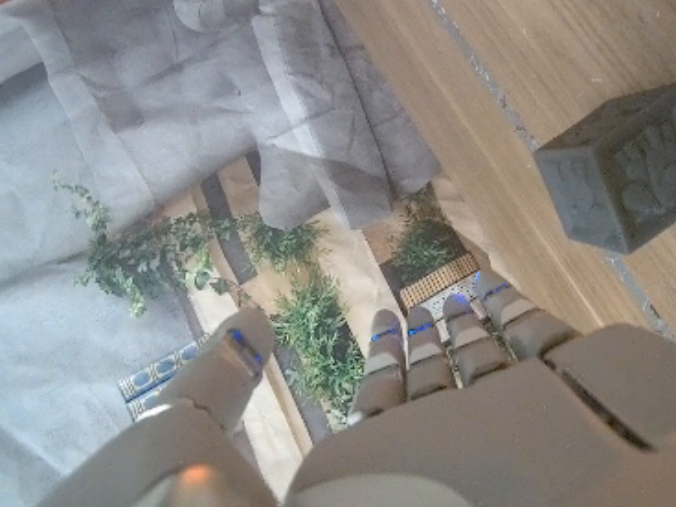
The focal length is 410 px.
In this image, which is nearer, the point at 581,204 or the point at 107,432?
the point at 581,204

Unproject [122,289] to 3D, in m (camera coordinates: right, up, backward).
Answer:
(-0.292, -0.050, -0.643)

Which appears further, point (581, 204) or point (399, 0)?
point (399, 0)

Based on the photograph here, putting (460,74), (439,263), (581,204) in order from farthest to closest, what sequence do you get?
1. (439,263)
2. (460,74)
3. (581,204)

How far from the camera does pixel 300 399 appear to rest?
568 millimetres

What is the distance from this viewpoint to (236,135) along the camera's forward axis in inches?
27.63

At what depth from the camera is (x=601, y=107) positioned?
21.2 centimetres

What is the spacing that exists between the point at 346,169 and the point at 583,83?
0.438 metres

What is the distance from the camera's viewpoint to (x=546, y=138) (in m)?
0.296

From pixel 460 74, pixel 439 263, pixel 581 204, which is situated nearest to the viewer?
pixel 581 204

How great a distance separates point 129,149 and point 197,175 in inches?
4.23

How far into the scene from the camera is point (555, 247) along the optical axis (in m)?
0.369

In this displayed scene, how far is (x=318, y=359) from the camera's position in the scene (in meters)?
0.572

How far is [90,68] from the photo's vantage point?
0.743 m

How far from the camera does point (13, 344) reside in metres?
0.679

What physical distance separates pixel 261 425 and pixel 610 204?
0.512 metres

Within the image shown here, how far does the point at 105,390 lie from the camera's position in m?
0.629

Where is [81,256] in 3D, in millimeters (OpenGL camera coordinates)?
(-364, -8, -688)

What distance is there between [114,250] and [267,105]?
0.295m

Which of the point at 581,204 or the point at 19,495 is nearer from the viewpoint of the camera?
the point at 581,204

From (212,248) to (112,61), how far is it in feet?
1.100

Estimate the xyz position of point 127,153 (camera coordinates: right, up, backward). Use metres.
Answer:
(-0.313, 0.138, -0.725)

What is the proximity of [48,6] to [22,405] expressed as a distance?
57.6 cm
